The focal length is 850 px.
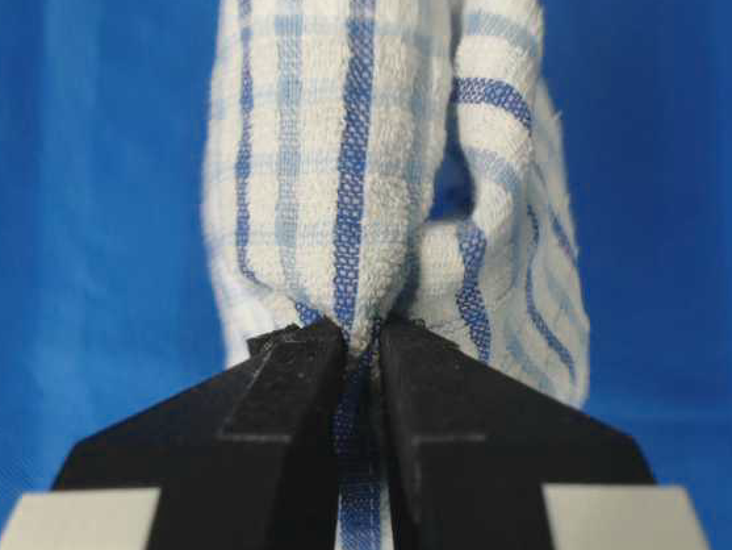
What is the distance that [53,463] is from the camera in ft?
0.906

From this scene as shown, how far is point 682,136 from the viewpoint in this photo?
0.304 metres

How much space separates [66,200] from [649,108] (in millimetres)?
204

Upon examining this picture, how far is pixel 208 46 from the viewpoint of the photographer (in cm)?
29.1

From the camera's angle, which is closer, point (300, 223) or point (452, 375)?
point (452, 375)

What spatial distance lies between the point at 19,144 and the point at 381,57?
182mm

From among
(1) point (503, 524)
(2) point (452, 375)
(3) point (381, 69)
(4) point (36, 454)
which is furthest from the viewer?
(4) point (36, 454)

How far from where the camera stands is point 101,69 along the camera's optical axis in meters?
0.288

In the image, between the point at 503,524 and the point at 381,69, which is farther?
the point at 381,69

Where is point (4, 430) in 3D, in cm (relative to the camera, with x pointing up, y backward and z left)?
(-5.0, -27.6, 11.7)

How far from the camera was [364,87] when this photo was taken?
0.474 feet

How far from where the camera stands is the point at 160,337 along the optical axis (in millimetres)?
283

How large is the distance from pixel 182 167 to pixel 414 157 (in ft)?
0.516

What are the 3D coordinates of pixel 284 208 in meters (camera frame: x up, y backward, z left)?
(0.012, -0.149, 0.014)

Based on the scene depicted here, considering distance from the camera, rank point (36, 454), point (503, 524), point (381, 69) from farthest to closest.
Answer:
point (36, 454) → point (381, 69) → point (503, 524)

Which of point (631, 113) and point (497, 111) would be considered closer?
point (497, 111)

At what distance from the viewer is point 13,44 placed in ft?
0.936

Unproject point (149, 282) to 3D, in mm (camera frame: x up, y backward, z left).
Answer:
(-2, -284, 72)

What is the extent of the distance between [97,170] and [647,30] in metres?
0.197

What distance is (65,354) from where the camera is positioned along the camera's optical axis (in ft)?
0.919

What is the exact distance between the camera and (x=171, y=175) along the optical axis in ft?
0.943

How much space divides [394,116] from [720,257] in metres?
0.199

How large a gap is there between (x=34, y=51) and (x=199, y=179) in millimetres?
68
